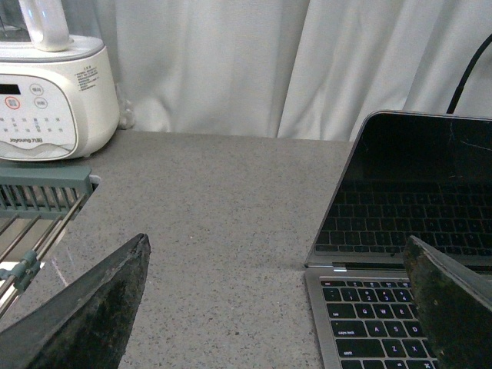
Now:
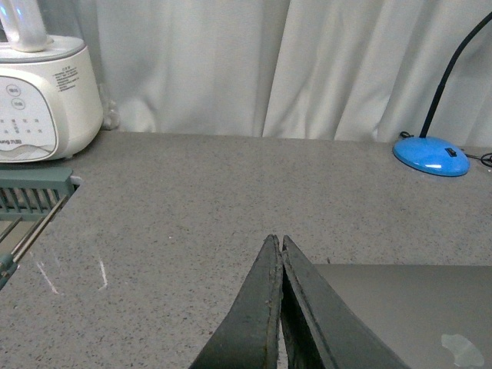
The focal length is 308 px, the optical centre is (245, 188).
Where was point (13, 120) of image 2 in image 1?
[35, 119]
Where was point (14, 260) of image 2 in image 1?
[38, 258]
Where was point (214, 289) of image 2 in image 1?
[238, 289]
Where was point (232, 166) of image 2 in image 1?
[249, 166]
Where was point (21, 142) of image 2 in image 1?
[42, 141]
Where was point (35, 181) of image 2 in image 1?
[55, 179]
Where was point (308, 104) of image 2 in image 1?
[324, 106]
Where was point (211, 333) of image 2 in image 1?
[237, 333]
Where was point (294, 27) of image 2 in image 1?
[313, 28]
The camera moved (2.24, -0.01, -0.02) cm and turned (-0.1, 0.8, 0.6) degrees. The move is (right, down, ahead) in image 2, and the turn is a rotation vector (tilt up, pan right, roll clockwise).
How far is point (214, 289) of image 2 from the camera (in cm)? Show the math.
Same point in image 1: (238, 289)
Lens distortion: small
Corrected for the turn = (238, 289) rotated by (0.1, -0.8, -0.6) degrees = (235, 289)
Shift in x = 235 - 214 = 21 px
Pixels from centre = 235 - 245 = -10 px
Depth = (focal length * move right - pixels from centre * move ahead) / shift = (308 * 2.24 - (-10) * (-0.02)) / 21 = (689.92 - 0.2) / 21 = 689.72 / 21 = 32.8 cm
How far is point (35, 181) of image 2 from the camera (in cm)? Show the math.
Same point in image 1: (55, 179)
Lens distortion: small
Corrected for the turn = (55, 179) rotated by (0.1, -0.8, -0.6) degrees = (49, 180)
Shift in x = 49 - 35 = 14 px
Pixels from centre = 49 - 245 = -196 px
Depth = (focal length * move right - pixels from centre * move ahead) / shift = (308 * 2.24 - (-196) * (-0.02)) / 14 = (689.92 - 3.92) / 14 = 686 / 14 = 49.0 cm
